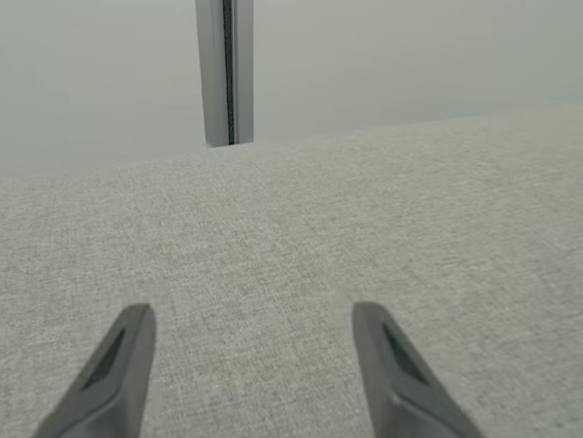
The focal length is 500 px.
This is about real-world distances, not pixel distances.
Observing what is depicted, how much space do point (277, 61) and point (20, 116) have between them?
0.995 feet

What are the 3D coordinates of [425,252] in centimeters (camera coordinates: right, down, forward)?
(5.3, 1.3, 20.1)

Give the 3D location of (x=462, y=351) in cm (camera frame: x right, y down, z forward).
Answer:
(5.2, 4.1, 15.2)

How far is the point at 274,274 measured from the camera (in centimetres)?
18.7

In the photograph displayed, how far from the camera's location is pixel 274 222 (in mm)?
223

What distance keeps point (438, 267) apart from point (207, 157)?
162 millimetres

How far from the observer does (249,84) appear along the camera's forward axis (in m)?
0.634

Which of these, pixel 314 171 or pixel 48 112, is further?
pixel 48 112

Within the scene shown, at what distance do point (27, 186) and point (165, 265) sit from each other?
0.131 meters

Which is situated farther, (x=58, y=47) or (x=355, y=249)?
(x=58, y=47)

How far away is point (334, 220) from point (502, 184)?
9.4 centimetres

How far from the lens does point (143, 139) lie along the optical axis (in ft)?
2.069

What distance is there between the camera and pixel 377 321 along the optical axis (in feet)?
0.319

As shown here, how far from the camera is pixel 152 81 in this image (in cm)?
60.3

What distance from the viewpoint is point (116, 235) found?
0.706 feet

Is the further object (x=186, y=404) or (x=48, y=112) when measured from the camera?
(x=48, y=112)

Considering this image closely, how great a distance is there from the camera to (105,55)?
57.1cm
